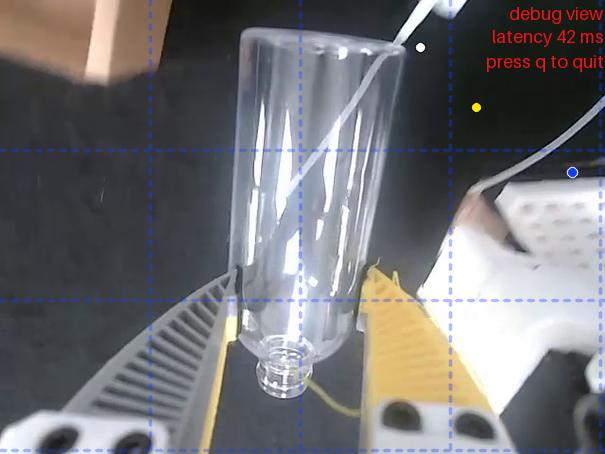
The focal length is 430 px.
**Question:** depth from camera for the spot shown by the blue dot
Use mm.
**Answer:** 196 millimetres

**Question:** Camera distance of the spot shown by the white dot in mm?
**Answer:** 186 millimetres

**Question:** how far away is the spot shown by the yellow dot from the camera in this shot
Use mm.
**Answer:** 192 millimetres

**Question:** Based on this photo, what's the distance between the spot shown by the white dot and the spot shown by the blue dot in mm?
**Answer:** 90 millimetres

